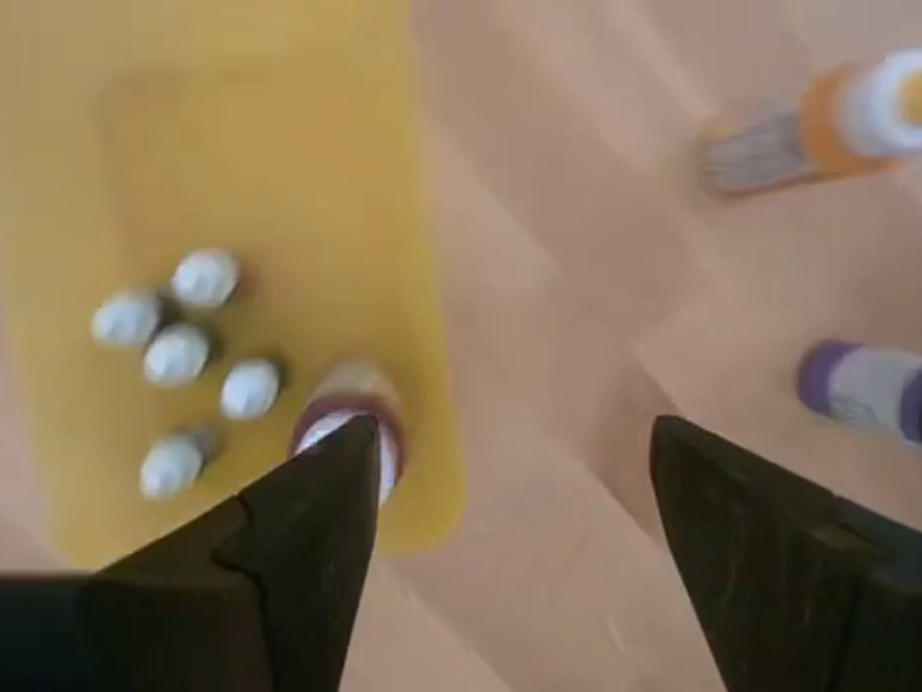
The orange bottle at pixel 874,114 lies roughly 14.5cm from the fingertips.
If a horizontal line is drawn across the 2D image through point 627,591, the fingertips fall above it.
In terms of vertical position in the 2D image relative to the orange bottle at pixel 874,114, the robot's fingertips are further down.
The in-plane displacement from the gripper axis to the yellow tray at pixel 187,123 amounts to 11.9cm left and 5.3cm up.
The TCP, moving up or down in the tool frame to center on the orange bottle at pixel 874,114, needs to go 5.6cm up.
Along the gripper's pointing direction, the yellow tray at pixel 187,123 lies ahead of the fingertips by 15.3cm.
